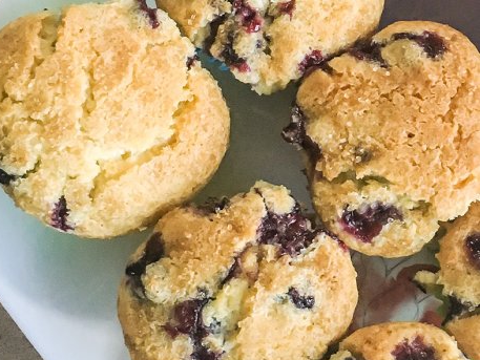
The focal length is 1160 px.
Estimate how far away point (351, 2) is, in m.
0.336
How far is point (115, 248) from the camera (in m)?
0.369
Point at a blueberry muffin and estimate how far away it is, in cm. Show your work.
Location: (236, 299)
Opposite edges: (131, 356), (341, 245)
Size in pixels = √((341 − 131)² + (356 − 245)²) = 238 px
Physical size ≈ 6.7 cm
Depth = focal length × physical size / size in pixels = 1160 × 6.7 / 238 = 32.7 cm
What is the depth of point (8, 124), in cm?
32.5
